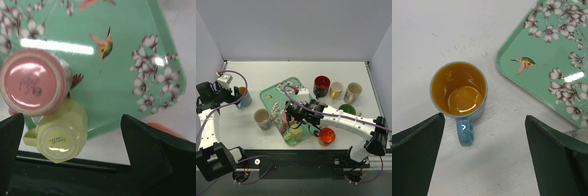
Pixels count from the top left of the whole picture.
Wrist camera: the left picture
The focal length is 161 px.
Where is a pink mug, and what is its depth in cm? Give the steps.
Location: (32, 82)
Edge pixels: (2, 65), (63, 98)
Size in pixels = √((63 − 2)² + (98 − 65)²) = 69 px
True size ≈ 8.4 cm
Depth = focal length × true size ÷ size in pixels = 161 × 8.4 ÷ 69 = 19.6 cm
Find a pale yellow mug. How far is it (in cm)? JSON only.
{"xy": [62, 137], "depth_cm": 20.9}
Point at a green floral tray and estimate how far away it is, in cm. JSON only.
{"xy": [125, 53], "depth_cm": 29.5}
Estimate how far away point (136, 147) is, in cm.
11.2
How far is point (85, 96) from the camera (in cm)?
31.1
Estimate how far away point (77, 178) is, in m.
0.341
